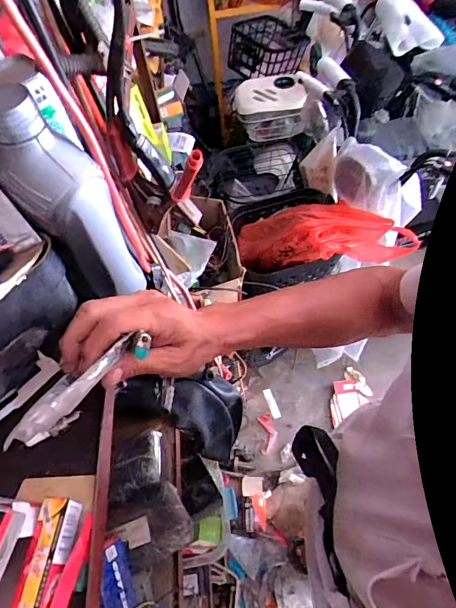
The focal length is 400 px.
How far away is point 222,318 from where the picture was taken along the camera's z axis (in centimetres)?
41.0

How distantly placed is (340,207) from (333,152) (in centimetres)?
18.3

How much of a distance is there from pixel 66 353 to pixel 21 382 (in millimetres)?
122

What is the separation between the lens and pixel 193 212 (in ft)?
1.564

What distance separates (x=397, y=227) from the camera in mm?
1047

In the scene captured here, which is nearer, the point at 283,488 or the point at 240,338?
the point at 240,338

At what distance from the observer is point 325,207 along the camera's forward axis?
109.6 cm

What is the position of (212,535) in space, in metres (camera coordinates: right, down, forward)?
(-0.031, 0.469, 0.808)

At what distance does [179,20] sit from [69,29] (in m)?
1.912

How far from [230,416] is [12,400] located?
0.496 meters

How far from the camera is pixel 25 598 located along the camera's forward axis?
28.9cm

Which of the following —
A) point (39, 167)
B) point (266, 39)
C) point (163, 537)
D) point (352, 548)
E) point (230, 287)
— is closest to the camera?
point (39, 167)

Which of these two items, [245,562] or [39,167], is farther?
[245,562]

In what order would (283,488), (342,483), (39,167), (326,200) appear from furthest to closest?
(283,488) → (326,200) → (342,483) → (39,167)

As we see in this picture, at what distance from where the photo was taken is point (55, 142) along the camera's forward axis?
12.33 inches

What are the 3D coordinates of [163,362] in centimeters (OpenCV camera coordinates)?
(-5.6, 5.1, 34.5)

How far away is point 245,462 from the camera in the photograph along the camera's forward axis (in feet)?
4.916

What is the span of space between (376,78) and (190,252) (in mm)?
687

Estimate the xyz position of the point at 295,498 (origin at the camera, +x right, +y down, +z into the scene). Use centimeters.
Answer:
(24.2, 69.3, 141.7)

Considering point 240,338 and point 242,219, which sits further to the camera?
point 242,219

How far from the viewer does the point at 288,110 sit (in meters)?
1.608

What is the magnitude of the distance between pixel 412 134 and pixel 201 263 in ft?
4.193

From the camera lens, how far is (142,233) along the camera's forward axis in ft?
1.536
